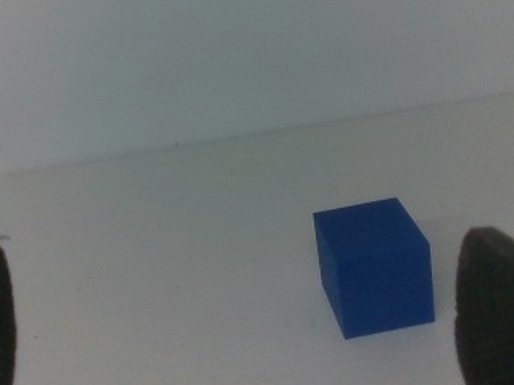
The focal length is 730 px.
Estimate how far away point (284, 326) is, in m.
0.41
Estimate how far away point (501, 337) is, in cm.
10.2
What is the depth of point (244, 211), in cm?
53.3
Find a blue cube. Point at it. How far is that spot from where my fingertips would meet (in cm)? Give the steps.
Where the fingertips would meet: at (234, 291), depth ≈ 11.9 cm
Blue cube: at (376, 268), depth ≈ 37.4 cm
Ahead = object depth − fingertip depth = 37.4 − 11.9 = 25.5 cm
Right of the fingertips ≈ 8.1 cm
Down from the fingertips ≈ 5.4 cm
Straight-line distance = √(ahead² + right² + down²) = √(25.5² + 8.1² + 5.4²) = 27.3 cm
